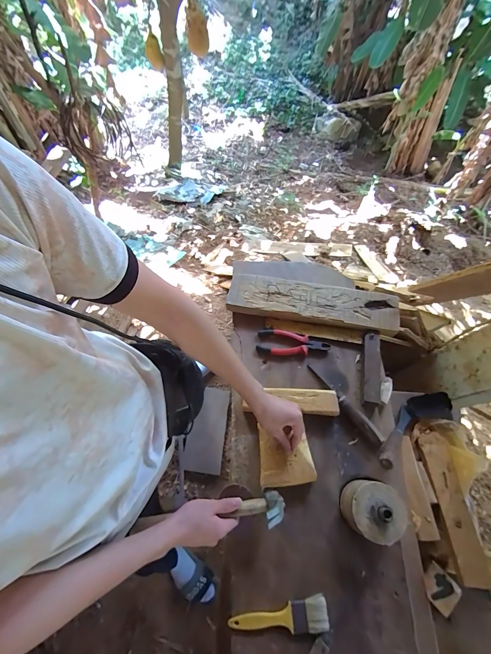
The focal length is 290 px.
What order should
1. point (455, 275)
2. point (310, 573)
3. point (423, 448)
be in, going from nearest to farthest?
1. point (310, 573)
2. point (423, 448)
3. point (455, 275)

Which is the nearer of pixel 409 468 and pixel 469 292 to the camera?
pixel 409 468

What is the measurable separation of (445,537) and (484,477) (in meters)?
1.045

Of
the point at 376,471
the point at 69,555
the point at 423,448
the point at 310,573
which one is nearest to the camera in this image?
the point at 69,555

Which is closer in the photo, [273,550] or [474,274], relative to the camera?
[273,550]

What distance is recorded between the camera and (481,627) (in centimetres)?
61.0

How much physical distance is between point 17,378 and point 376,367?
28.15 inches

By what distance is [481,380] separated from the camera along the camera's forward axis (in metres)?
0.700

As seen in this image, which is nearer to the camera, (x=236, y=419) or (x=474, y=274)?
(x=236, y=419)

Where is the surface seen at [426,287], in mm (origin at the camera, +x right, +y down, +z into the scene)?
(584, -129, 941)

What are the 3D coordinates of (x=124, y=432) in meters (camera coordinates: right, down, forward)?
(-0.170, 0.149, 0.410)

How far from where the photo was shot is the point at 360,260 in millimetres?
2608

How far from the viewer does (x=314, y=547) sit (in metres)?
0.578

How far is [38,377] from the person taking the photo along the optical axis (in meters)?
0.265

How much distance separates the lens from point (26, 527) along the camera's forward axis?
269 mm

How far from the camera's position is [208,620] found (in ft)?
3.575

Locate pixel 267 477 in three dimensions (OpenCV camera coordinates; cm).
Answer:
(4.4, 30.8, 59.8)

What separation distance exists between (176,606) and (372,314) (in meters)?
1.293

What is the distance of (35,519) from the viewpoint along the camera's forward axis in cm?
28.0

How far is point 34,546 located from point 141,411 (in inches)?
7.39

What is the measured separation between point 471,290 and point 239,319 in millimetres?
715

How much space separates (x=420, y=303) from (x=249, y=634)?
1.109 metres

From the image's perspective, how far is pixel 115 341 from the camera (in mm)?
515
